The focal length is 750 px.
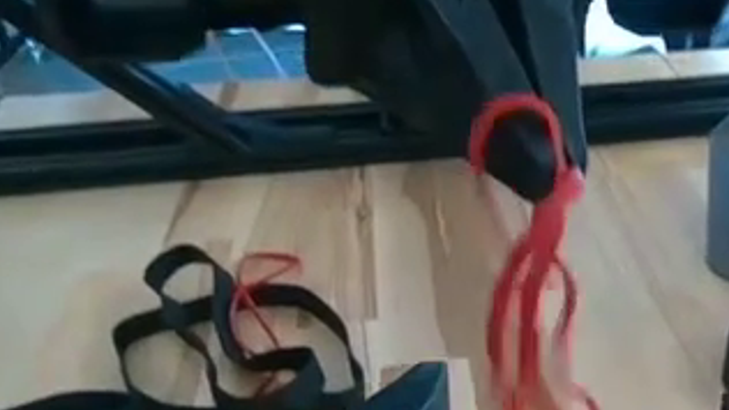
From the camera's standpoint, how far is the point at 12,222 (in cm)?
55.0

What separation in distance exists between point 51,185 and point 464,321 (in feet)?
1.081

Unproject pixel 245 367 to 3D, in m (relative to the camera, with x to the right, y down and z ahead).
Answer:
(-0.055, 0.079, 0.377)

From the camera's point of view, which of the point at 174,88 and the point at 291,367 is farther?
the point at 174,88

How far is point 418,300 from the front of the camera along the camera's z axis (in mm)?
420

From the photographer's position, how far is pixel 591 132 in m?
0.556

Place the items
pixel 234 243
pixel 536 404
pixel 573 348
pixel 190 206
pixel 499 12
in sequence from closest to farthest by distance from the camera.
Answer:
pixel 499 12
pixel 536 404
pixel 573 348
pixel 234 243
pixel 190 206

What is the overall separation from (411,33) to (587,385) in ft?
0.775

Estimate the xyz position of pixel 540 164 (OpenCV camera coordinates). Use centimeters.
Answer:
(3.2, -0.8, 13.5)

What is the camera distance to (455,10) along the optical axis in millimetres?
150

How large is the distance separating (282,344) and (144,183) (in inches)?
8.90

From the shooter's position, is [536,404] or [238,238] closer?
[536,404]

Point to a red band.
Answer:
[531, 346]

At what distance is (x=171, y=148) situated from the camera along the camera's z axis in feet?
1.909

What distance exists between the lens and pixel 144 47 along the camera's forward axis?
0.655 ft

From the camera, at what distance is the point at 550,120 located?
137 mm

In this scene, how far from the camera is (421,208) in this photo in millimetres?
507

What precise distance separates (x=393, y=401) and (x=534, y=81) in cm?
8.1
